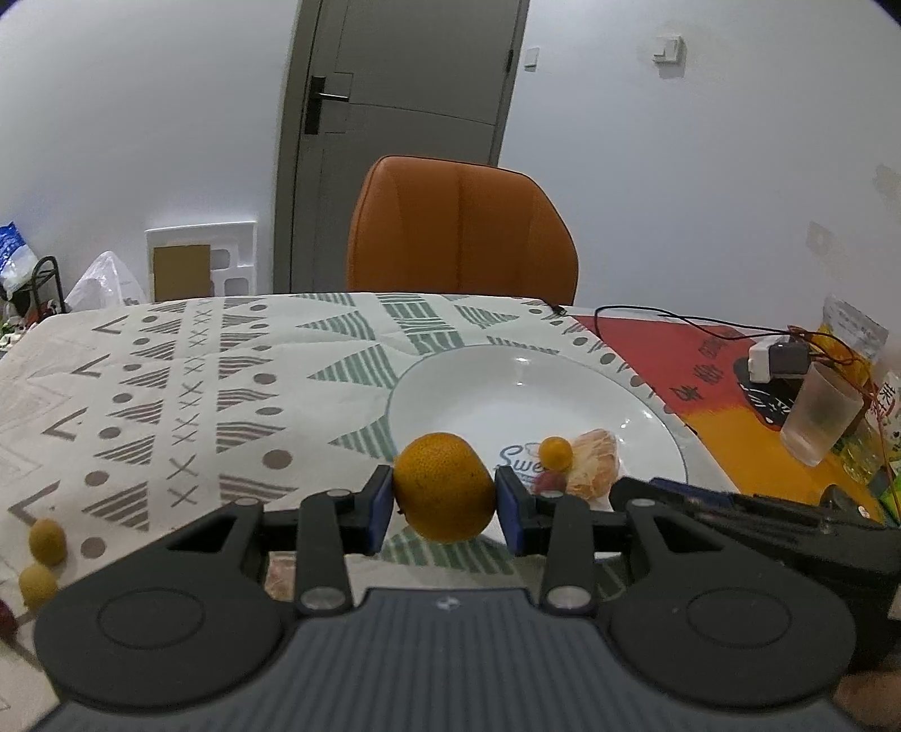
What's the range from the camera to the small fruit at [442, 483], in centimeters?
roughly 13.2 centimeters

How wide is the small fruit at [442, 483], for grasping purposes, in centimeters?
roughly 3.1 centimeters

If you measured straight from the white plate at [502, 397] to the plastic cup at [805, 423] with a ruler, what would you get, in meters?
roughly 0.384 meters

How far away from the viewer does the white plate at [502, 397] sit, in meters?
roughly 0.327 meters

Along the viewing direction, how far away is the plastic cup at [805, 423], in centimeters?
roughly 35.7 centimeters

